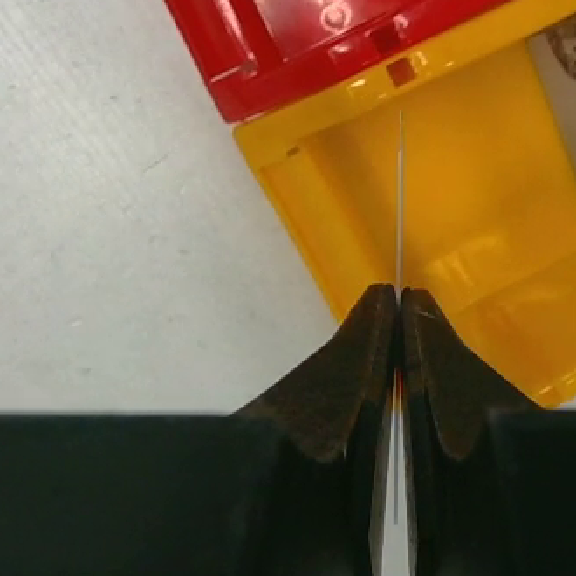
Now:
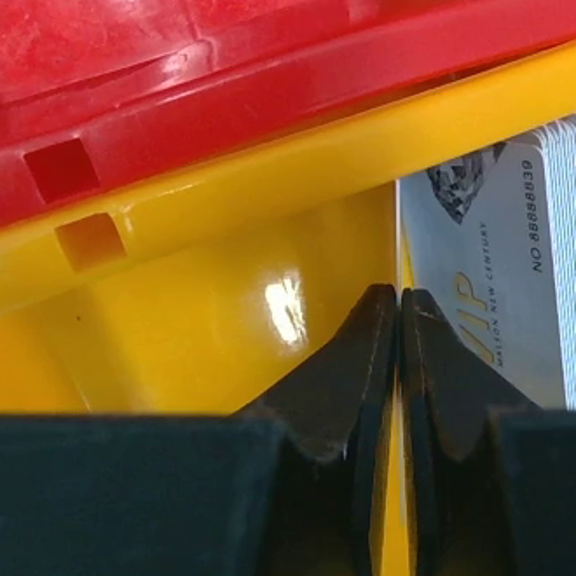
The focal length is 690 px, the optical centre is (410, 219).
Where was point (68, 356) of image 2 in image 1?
[357, 204]
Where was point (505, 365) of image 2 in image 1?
out of view
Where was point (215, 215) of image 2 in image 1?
[455, 54]
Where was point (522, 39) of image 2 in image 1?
out of view
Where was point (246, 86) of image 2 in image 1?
out of view
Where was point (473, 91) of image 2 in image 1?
out of view
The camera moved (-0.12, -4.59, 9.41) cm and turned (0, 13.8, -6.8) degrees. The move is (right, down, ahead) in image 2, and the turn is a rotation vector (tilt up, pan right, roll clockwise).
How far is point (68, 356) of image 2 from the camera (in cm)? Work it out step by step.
In image 1: (357, 204)
Lens distortion: small
Corrected for the turn = (357, 204) rotated by (0, -13.8, 6.8) degrees = (186, 187)
Shift in y = 187 - 356 = -169 px
Pixels from centre = 187 - 219 = -32 px
Depth = (focal length * move down - pixels from centre * move ahead) / shift = (690 * (-4.59) - (-32) * 9.41) / (-169) = (-3167.1 - (-301.12)) / (-169) = -2865.98 / (-169) = 17.0 cm
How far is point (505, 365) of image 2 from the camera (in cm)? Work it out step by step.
In image 1: out of view, so can't triangulate
Estimated depth ≈ 17.1 cm
